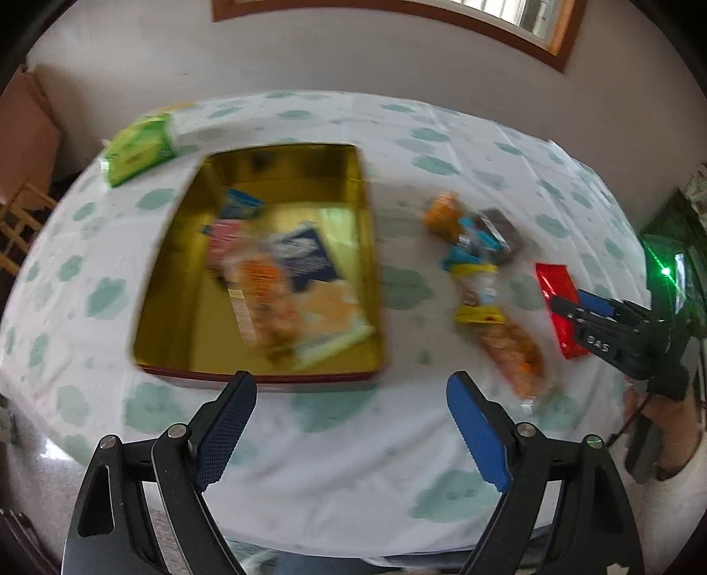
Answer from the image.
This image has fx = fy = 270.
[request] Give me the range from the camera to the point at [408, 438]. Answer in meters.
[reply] The depth is 0.177 m.
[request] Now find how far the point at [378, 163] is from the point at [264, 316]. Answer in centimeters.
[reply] Roughly 25.7 cm in a straight line.
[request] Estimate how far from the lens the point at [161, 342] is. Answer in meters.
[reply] The point at [161, 342] sits about 0.178 m away.
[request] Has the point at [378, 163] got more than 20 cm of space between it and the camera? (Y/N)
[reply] Y
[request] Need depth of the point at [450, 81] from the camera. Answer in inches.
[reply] Looks like 32.6 in.
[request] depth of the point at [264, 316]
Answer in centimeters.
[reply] The depth is 17.8 cm.
